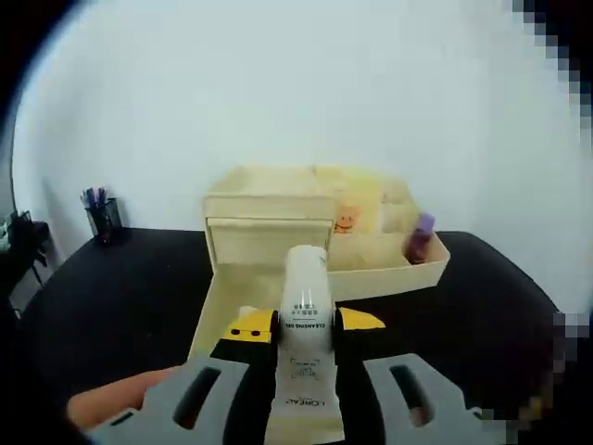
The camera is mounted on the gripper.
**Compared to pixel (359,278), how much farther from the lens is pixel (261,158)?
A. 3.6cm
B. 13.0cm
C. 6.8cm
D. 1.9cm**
B. 13.0cm

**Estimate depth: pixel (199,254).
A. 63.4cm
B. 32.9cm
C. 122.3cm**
B. 32.9cm

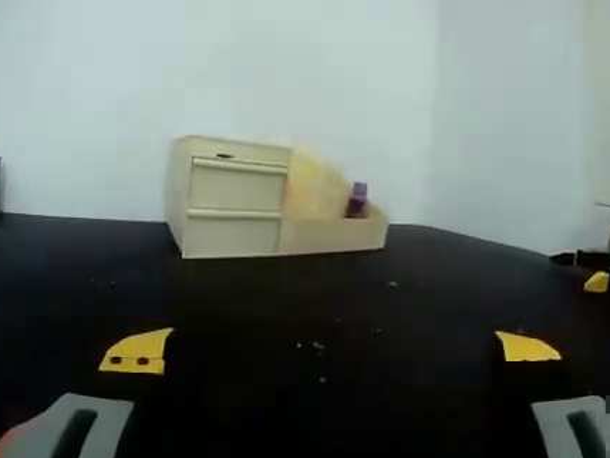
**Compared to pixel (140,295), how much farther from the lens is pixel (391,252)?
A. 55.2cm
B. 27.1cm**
B. 27.1cm

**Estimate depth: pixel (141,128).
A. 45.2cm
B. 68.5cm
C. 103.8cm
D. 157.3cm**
A. 45.2cm

